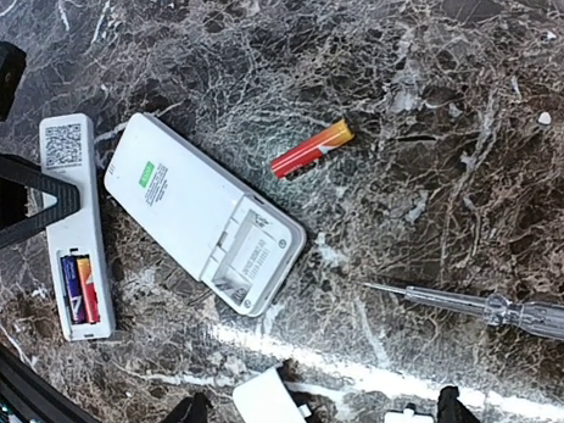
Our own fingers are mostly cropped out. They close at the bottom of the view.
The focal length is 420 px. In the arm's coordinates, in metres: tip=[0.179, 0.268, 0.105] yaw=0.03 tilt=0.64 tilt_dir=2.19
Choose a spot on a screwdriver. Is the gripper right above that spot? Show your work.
Screwdriver: pixel (543, 318)
Where the gripper would land: (402, 336)
Offset right in the picture ≈ 0.062 m
Offset up in the picture ≈ 0.011 m
Picture right, in the arm's axes = (cos(yaw), sin(yaw)) = (cos(0.03), sin(0.03)) = (1.000, 0.030)
Picture up, in the arm's axes = (-sin(yaw), cos(yaw)) = (-0.030, 1.000)
Move = offset right · picture right + offset up · picture up = 0.062 · (1.000, 0.030) + 0.011 · (-0.030, 1.000) = (0.062, 0.013) m
Goal = tip + move = (0.179, 0.268) + (0.062, 0.013) = (0.241, 0.281) m
Length of the move = √(0.062² + 0.013²) = 0.063 m
Lined up (within 0.02 m)? 0.063 ≥ 0.02, so no
